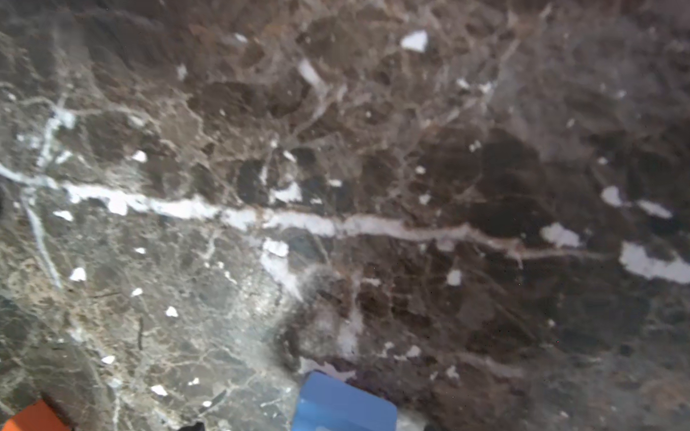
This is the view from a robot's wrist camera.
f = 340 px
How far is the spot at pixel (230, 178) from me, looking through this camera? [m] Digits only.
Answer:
0.109
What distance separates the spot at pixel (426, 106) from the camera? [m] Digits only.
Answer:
0.095
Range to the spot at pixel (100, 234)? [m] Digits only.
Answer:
0.123
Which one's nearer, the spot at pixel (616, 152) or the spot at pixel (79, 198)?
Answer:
spot at pixel (616, 152)
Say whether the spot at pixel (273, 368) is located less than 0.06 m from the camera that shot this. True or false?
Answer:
false
